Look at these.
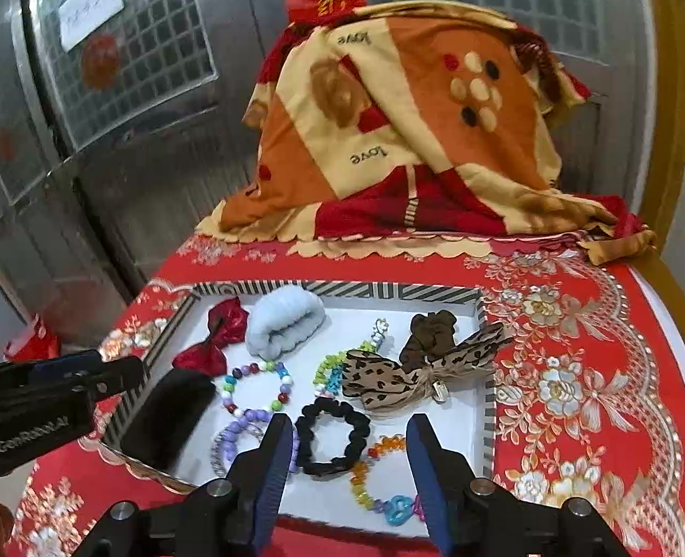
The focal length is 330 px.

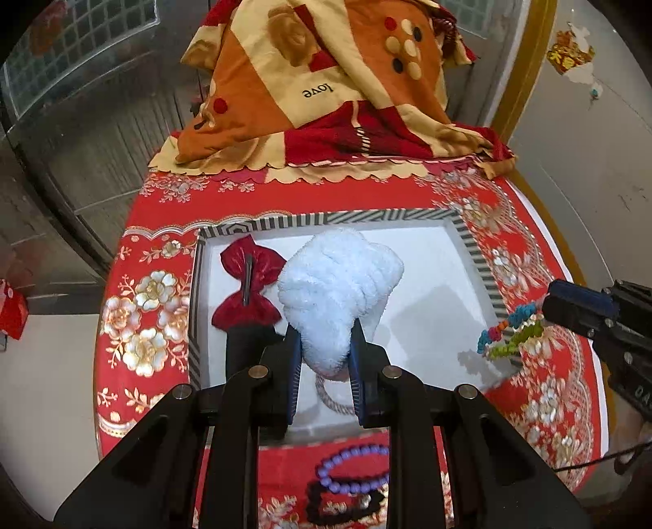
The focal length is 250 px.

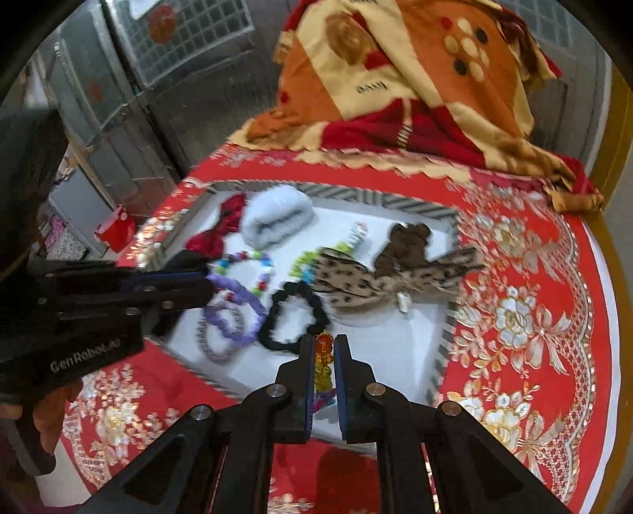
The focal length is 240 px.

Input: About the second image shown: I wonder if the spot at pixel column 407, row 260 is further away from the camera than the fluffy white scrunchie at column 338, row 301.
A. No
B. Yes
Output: B. Yes
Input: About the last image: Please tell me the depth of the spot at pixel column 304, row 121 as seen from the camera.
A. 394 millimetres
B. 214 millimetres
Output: A. 394 millimetres
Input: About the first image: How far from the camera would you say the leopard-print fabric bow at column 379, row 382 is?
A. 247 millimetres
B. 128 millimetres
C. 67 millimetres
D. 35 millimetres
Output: A. 247 millimetres
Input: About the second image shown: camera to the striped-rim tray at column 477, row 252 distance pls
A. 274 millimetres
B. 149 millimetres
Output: A. 274 millimetres
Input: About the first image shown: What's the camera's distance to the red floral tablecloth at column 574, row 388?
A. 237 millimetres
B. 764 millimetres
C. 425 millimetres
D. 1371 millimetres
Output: A. 237 millimetres
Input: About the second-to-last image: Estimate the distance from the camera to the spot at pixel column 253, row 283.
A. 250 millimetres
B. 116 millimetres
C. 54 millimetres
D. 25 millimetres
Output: A. 250 millimetres
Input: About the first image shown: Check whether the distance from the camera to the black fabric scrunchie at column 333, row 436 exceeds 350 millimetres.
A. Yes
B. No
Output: B. No
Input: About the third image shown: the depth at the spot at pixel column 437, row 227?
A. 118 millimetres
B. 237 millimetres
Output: B. 237 millimetres
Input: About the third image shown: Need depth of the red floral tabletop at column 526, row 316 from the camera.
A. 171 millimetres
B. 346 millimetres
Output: A. 171 millimetres
